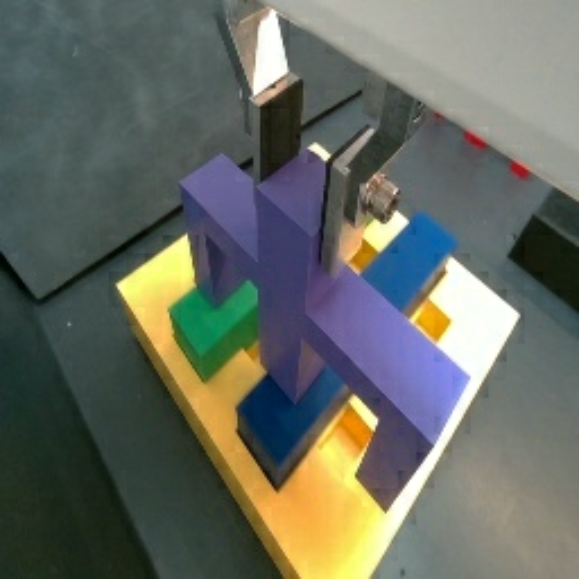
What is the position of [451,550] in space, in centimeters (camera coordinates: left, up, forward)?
(-11.9, -13.7, 24.7)

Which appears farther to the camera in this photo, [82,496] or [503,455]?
[503,455]

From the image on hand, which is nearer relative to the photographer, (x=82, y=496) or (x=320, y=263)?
(x=320, y=263)

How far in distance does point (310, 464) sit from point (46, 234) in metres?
0.28

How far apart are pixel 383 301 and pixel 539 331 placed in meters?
0.28

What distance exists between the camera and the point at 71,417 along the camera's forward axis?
25.4 centimetres

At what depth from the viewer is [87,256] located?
0.34m

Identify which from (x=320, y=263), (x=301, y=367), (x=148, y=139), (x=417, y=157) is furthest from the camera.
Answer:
(x=417, y=157)

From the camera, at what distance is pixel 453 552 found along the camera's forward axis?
0.25m

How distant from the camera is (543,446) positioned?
28.8 centimetres

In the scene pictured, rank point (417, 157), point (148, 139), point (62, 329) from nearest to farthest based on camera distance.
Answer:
point (62, 329) → point (148, 139) → point (417, 157)

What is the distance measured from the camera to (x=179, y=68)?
38.4 cm

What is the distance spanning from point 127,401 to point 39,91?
224 millimetres

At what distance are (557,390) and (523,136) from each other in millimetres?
339

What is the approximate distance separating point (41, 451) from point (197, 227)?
12.7 cm

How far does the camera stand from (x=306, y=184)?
0.467 ft

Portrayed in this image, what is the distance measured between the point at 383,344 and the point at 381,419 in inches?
0.92

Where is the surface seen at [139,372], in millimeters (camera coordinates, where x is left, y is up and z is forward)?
(121, -51, 298)

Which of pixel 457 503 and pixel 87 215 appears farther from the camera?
pixel 87 215

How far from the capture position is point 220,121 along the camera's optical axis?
1.355 ft

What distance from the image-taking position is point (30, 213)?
0.31 meters

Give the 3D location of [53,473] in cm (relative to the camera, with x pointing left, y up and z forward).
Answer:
(12.6, -7.5, 19.2)

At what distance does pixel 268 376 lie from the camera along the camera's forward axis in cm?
21.5
